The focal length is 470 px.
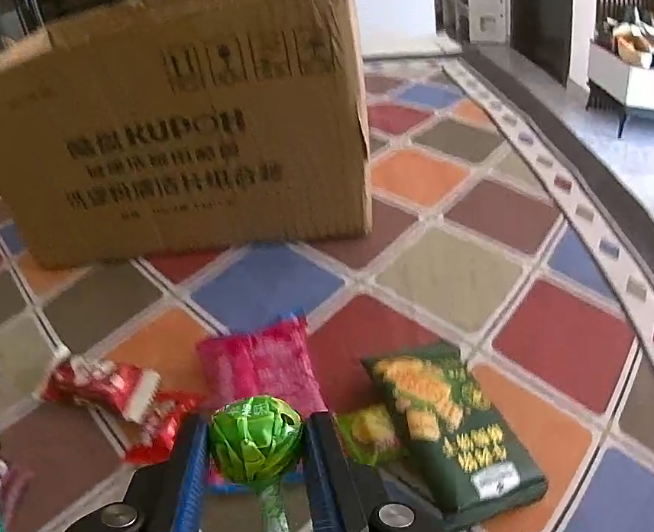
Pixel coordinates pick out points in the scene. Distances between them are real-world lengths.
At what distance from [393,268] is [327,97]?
0.332 ft

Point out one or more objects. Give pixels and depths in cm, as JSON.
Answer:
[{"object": "dark green bag", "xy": [455, 431], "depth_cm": 16.5}, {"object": "red wrappers", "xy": [119, 393], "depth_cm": 19.4}, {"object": "pink packet", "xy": [260, 370], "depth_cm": 19.8}]

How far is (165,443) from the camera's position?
0.174 meters

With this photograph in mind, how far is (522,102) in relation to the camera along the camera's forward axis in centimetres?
44.2

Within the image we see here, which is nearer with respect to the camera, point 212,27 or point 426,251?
point 212,27

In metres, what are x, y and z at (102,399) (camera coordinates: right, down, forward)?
(-0.102, 0.061, 0.192)

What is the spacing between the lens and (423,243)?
282mm

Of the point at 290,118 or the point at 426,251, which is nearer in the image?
the point at 290,118

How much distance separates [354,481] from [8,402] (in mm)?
220

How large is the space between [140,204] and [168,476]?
0.210 metres

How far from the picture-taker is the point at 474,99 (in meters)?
0.451

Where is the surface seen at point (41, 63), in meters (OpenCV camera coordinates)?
(-0.142, -0.109, 0.195)

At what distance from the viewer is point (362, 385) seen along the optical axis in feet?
0.686

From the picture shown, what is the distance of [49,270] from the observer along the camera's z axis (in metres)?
0.296

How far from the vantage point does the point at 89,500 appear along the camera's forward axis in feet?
0.549

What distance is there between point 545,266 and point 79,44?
0.280m

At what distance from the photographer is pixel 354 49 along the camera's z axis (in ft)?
0.696

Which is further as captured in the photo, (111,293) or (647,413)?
(111,293)
